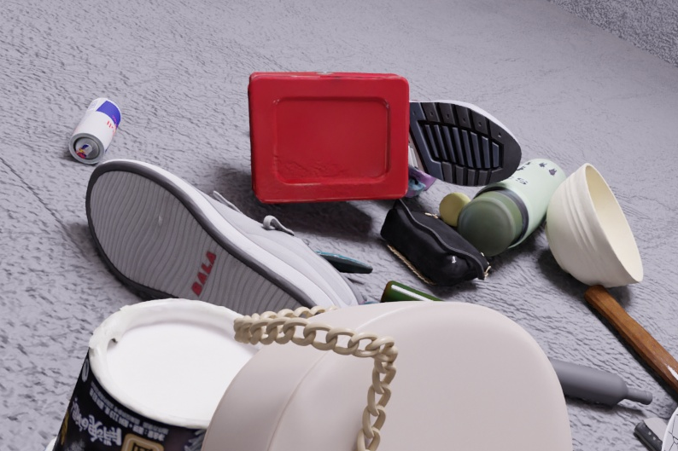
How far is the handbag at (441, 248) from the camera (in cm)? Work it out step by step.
Endpoints: (389, 209), (482, 279)
Real size ~ 12.2 cm
Size in the image = sqrt((482 - 389)**2 + (279 - 209)**2) = 116 px
Focal length ~ 780 px
Depth = focal length * real size / size in the image = 780 * 12.2 / 116 = 82.0 cm
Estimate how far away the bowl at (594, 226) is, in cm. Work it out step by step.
Endpoints: (579, 167), (637, 283)
Real size ~ 15.2 cm
Size in the image = sqrt((637 - 579)**2 + (283 - 167)**2) = 130 px
Depth = focal length * real size / size in the image = 780 * 15.2 / 130 = 91.2 cm
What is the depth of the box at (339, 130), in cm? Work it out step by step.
Endpoints: (250, 137), (408, 137)
Real size ~ 15.9 cm
Size in the image = 408 - 250 = 158 px
Depth = focal length * real size / size in the image = 780 * 15.9 / 158 = 78.5 cm
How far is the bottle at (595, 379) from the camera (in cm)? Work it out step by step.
Endpoints: (554, 371), (652, 397)
Real size ~ 9.3 cm
Size in the image = sqrt((652 - 554)**2 + (397 - 371)**2) = 101 px
Depth = focal length * real size / size in the image = 780 * 9.3 / 101 = 71.8 cm
